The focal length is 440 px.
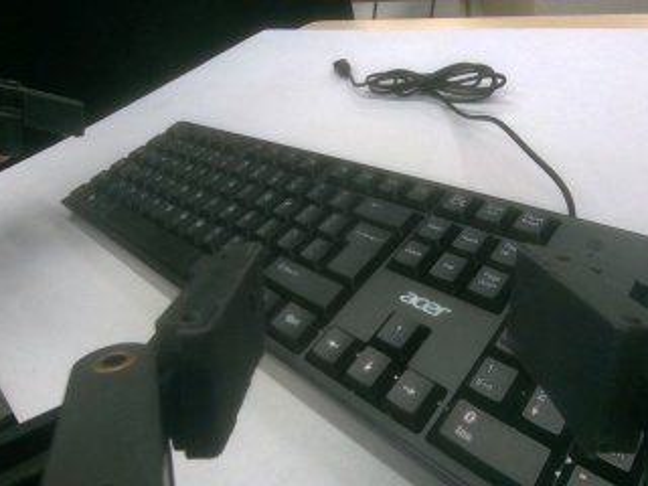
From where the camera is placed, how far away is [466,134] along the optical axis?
30.6 cm

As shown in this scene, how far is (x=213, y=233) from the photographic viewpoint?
261 mm

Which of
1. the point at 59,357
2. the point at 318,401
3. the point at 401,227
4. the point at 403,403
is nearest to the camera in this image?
the point at 403,403

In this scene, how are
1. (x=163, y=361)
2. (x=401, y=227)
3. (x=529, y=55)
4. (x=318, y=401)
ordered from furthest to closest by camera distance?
1. (x=529, y=55)
2. (x=401, y=227)
3. (x=318, y=401)
4. (x=163, y=361)

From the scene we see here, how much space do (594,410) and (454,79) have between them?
0.329 m

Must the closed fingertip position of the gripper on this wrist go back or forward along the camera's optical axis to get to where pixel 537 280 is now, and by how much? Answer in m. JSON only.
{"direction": "back", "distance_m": 0.027}

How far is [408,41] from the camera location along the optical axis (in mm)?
479

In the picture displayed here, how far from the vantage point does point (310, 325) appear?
0.191m

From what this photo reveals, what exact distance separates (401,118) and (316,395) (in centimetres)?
24.1

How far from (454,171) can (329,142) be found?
0.113 meters

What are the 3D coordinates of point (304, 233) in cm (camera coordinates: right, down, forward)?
(-1.0, -0.5, 23.6)

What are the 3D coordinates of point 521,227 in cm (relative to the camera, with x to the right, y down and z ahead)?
(9.0, -0.7, 19.5)

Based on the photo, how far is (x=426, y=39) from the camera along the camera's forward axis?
46.8cm

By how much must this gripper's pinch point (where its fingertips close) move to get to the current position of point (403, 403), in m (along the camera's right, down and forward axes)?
(0.013, 0.050, 0.041)

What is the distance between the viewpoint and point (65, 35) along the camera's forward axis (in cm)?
55.0

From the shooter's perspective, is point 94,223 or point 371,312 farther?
point 94,223

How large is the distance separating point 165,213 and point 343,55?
1.003 feet

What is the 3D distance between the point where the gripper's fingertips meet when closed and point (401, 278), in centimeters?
8.9

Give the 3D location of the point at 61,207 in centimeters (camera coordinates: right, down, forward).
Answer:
(-22.7, -3.1, 39.4)

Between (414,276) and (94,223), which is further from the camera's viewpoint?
(94,223)

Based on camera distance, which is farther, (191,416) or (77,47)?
(77,47)

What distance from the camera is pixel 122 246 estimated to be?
29.3cm

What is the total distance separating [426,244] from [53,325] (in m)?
0.227

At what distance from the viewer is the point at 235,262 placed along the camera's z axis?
0.295 ft

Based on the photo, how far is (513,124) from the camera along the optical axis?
29.9 cm

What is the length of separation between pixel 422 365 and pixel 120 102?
59.7 cm

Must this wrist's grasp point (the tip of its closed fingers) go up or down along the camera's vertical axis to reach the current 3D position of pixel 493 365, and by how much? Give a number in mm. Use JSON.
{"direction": "down", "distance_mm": 37}
